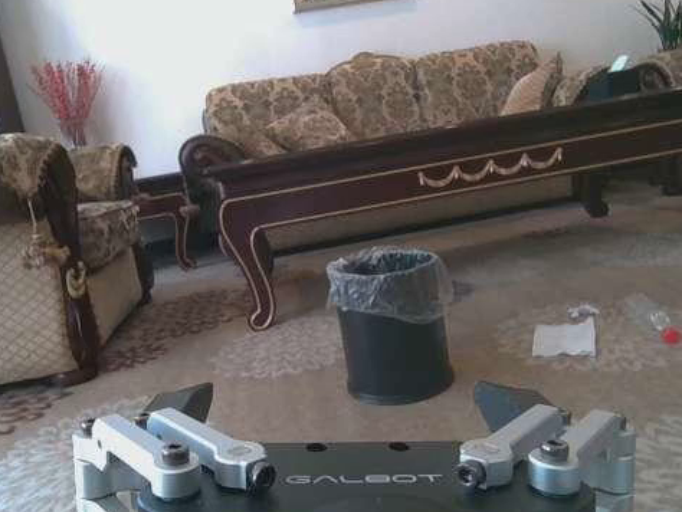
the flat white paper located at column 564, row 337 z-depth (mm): 1289
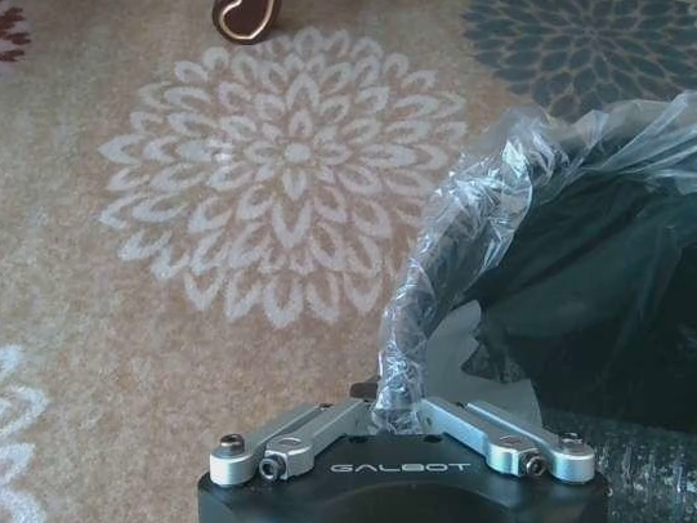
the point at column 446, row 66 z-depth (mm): 690
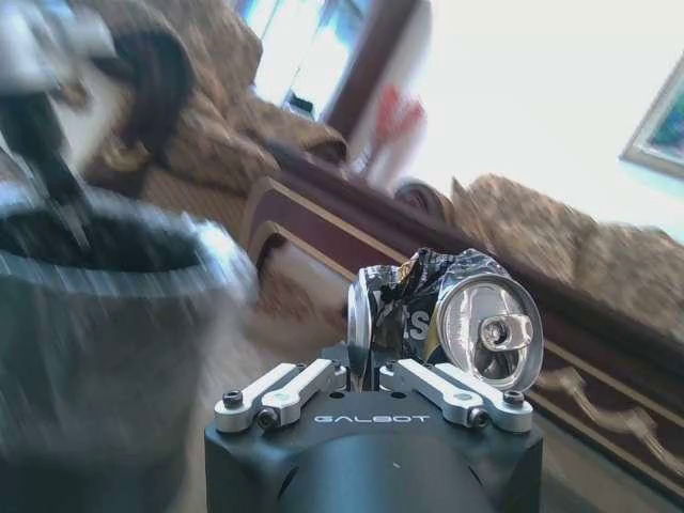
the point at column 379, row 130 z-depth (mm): 3072
